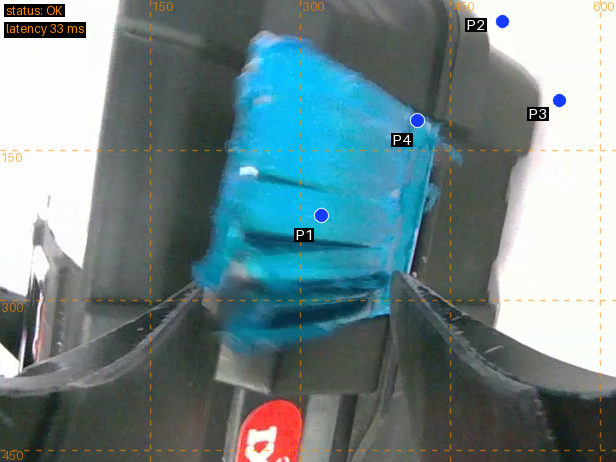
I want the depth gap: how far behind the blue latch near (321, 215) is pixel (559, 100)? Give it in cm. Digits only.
8.7
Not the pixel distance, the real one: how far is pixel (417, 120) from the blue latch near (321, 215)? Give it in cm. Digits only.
4.8
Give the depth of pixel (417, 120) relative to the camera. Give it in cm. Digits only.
16.2
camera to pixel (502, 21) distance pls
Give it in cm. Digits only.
26.9
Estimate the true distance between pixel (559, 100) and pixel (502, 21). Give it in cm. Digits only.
6.6
